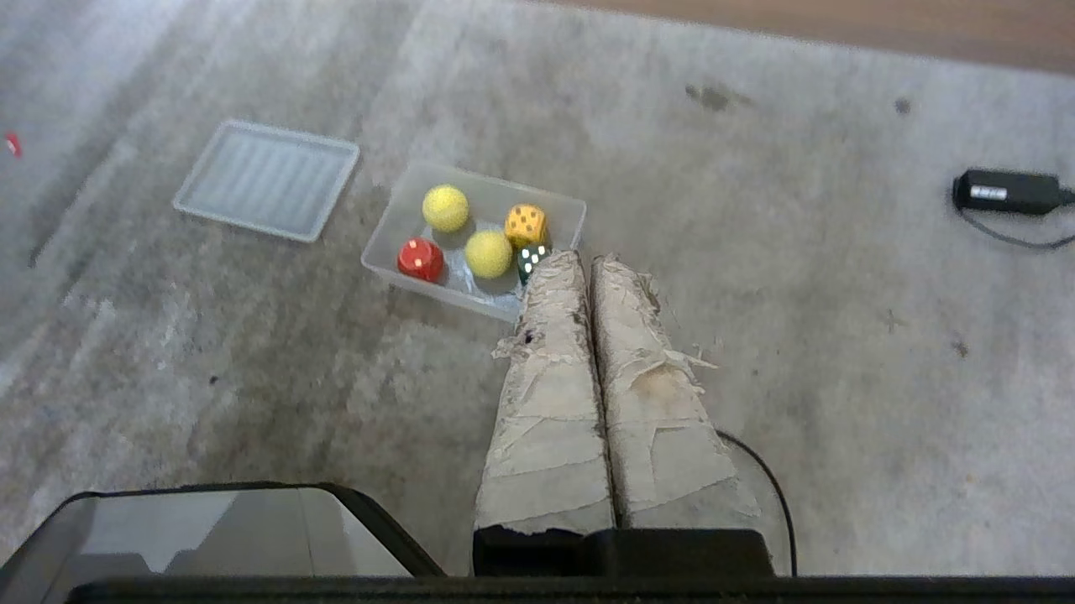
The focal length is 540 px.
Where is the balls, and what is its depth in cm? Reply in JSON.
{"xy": [445, 208], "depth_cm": 77.0}
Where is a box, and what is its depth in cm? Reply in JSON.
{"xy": [437, 294], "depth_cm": 76.7}
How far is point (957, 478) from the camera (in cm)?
63.6
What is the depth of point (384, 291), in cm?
79.5
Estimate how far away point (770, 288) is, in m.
0.74
